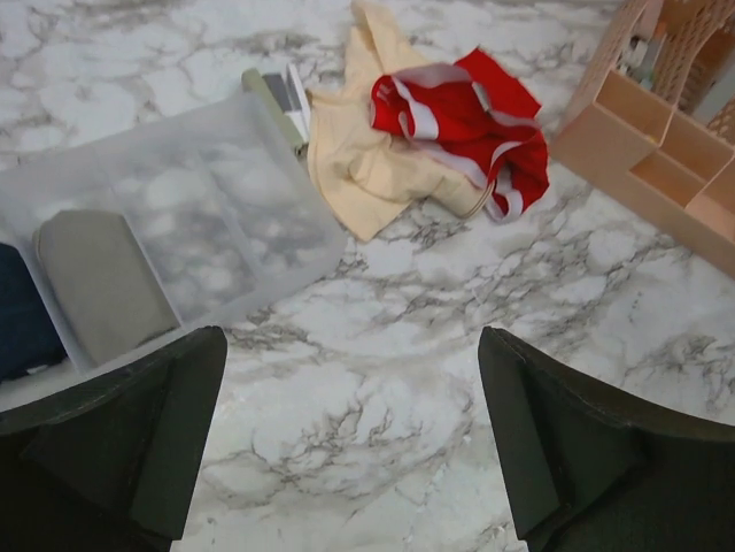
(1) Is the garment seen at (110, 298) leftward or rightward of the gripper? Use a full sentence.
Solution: Relative to the end effector, the garment seen at (110, 298) falls on the left.
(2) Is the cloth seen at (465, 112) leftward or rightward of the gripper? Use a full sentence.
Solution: Relative to the end effector, the cloth seen at (465, 112) falls on the right.
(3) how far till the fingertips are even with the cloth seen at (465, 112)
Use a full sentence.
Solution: The forward offset of the cloth seen at (465, 112) from the gripper's fingertips along the tool axis is 349 mm.
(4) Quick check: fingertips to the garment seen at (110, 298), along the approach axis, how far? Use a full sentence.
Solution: The forward offset of the garment seen at (110, 298) from the gripper's fingertips along the tool axis is 122 mm.
